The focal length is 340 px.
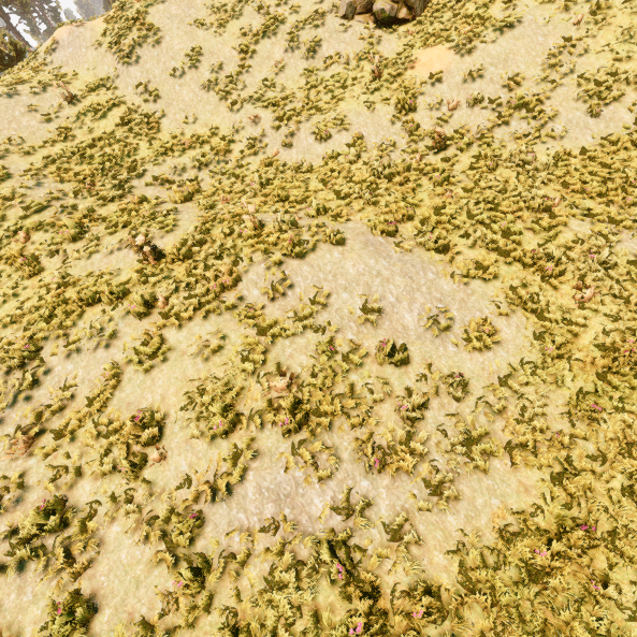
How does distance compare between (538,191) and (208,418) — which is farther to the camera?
(538,191)

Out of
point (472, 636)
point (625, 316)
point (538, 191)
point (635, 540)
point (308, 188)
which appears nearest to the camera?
point (472, 636)

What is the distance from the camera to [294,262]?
800 cm

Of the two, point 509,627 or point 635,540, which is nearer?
point 509,627

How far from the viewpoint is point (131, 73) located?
14.5 m

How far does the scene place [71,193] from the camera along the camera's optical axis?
38.5ft

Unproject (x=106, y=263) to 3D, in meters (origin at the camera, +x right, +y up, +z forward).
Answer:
(-5.60, 1.44, 9.34)

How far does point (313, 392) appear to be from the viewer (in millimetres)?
6388

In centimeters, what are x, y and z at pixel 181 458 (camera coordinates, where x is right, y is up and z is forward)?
(-236, -242, 595)

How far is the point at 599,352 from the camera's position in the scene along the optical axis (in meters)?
6.88

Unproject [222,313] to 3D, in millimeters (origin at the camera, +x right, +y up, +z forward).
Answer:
(-2086, 107, 7625)

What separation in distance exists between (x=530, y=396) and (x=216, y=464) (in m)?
5.93

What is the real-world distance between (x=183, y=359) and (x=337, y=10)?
16.2 m

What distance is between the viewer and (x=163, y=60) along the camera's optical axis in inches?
571

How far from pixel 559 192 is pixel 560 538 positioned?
890cm

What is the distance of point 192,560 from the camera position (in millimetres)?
5122

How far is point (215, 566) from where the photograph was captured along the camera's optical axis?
5085 mm

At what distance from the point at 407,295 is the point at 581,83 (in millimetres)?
10290

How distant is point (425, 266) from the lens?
8252 mm

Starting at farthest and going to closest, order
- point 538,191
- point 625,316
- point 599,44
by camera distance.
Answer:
point 599,44 → point 538,191 → point 625,316

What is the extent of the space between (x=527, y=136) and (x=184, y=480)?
1356cm

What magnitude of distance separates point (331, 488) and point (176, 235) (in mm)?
7657

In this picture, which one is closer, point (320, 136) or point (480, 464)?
point (480, 464)
